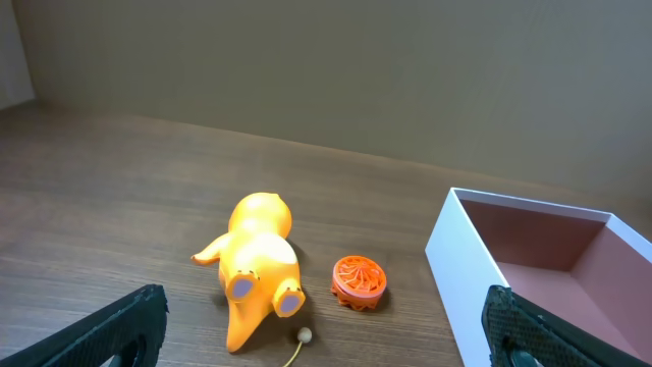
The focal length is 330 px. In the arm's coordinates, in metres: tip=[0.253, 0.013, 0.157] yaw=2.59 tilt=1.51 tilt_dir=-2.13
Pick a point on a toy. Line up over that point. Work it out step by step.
Toy: at (252, 251)
Going straight down, the gripper lands: below the image
Error right in the image ≈ -0.040 m
Error up in the image ≈ 0.127 m
Image right, in the arm's axes = (cos(yaw), sin(yaw)) = (cos(2.59), sin(2.59)) = (-0.852, 0.524)
Image up, in the arm's axes = (-sin(yaw), cos(yaw)) = (-0.524, -0.852)
Move = error right · image right + error up · image up = -0.040 · (-0.852, 0.524) + 0.127 · (-0.524, -0.852) = (-0.032, -0.129) m
New position = tip + move = (0.253, 0.013) + (-0.032, -0.129) = (0.221, -0.116) m
Length of the move = √((-0.032)² + (-0.129)²) = 0.133 m
Lined up before the move (within 0.02 m)? 0.133 ≥ 0.02, so no
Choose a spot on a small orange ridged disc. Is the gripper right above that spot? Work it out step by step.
Small orange ridged disc: at (359, 286)
Going straight down, the gripper lands: below the image
Error right in the image ≈ 0.056 m
Error up in the image ≈ 0.152 m
Image right, in the arm's axes = (cos(yaw), sin(yaw)) = (cos(2.59), sin(2.59)) = (-0.852, 0.524)
Image up, in the arm's axes = (-sin(yaw), cos(yaw)) = (-0.524, -0.852)
Move = error right · image right + error up · image up = 0.056 · (-0.852, 0.524) + 0.152 · (-0.524, -0.852) = (-0.127, -0.100) m
New position = tip + move = (0.253, 0.013) + (-0.127, -0.100) = (0.126, -0.087) m
Length of the move = √((-0.127)² + (-0.100)²) = 0.162 m
Lined up (within 0.02 m)? 0.162 ≥ 0.02, so no
